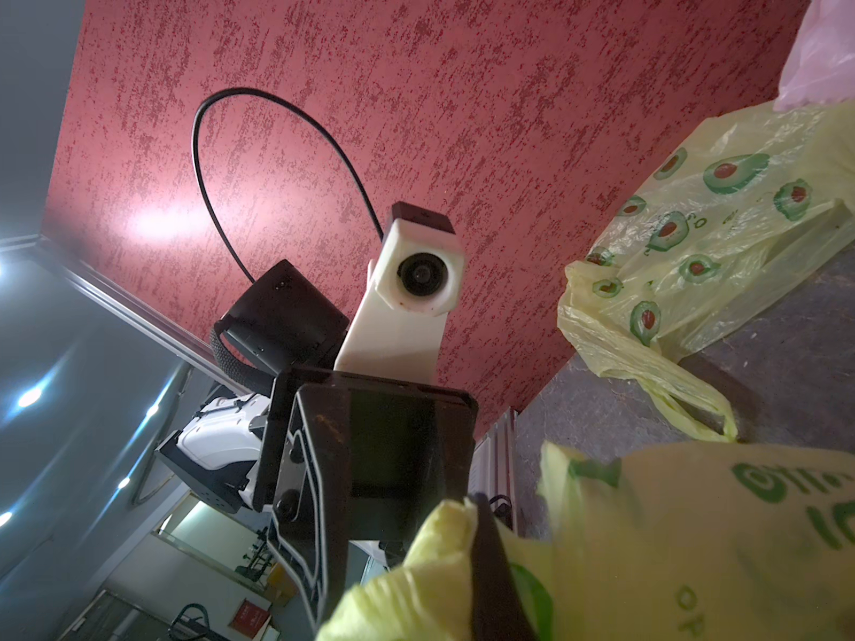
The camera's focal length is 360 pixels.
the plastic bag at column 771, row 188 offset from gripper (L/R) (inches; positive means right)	12
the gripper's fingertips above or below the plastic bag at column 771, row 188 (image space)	below
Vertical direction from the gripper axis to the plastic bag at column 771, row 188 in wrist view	up
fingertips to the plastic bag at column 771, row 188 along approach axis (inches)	12
